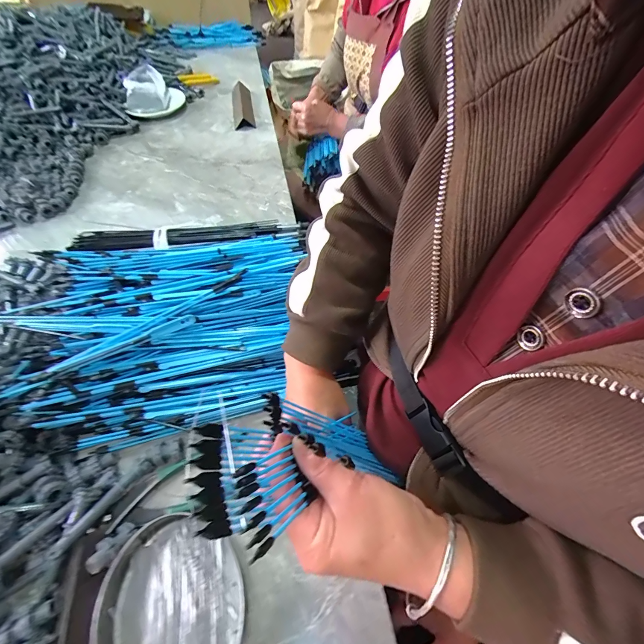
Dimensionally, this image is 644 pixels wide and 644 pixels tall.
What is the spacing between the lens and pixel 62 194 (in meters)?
0.609

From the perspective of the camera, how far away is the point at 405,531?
18.4cm

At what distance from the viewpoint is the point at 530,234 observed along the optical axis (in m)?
0.138

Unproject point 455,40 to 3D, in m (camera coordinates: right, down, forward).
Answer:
(0.057, -0.121, 0.138)

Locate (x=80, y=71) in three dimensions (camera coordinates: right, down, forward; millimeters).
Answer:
(-593, -615, 792)

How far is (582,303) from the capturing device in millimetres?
122

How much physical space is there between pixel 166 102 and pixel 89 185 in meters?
0.328

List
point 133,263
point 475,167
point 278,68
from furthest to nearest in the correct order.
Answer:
point 278,68 > point 133,263 > point 475,167

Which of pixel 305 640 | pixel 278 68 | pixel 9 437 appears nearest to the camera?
pixel 305 640

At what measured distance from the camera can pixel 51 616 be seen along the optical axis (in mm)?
263

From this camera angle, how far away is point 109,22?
3.097 feet

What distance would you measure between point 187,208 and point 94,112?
16.76 inches

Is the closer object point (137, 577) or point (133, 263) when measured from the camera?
point (137, 577)

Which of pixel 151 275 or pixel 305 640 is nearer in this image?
pixel 305 640

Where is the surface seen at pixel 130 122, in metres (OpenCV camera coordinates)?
(-0.467, -0.485, 0.784)

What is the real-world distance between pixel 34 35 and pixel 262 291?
3.614 feet

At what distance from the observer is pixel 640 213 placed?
0.102 m

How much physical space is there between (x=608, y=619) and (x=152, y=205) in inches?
29.22

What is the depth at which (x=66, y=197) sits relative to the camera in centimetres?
61.0

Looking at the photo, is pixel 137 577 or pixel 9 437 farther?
pixel 9 437

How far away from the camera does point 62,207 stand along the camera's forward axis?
1.951ft

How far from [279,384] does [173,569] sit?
0.638 feet

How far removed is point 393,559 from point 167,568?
23.4 cm
